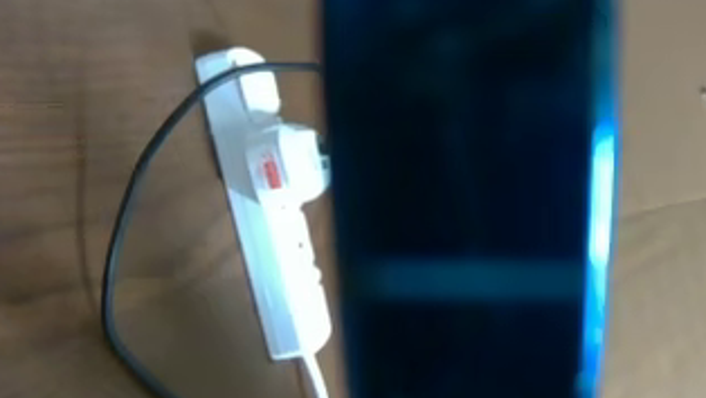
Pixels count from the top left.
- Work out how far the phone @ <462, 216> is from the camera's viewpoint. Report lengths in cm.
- 4.7 cm
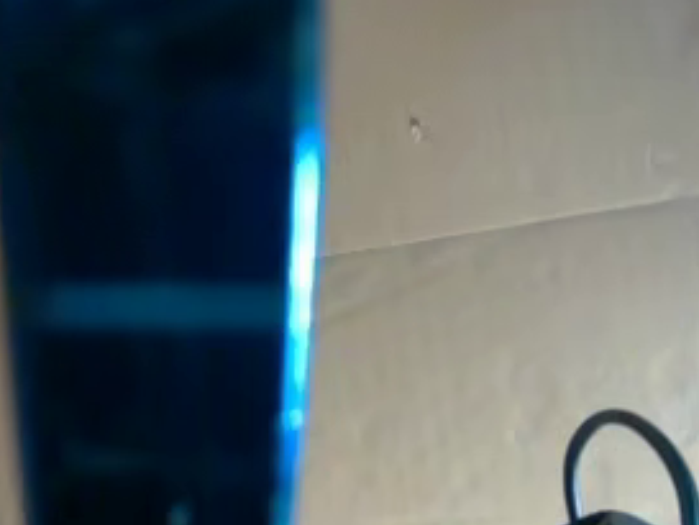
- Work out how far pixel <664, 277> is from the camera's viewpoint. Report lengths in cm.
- 89.3 cm
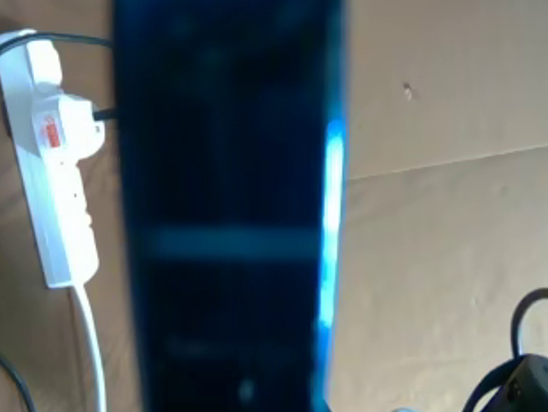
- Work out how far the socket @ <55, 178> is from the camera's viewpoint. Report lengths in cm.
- 45.1 cm
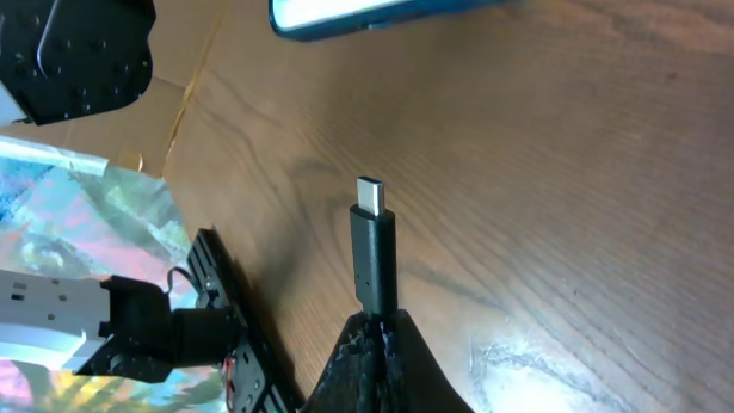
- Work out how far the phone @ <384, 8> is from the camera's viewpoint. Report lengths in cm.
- 7.5 cm
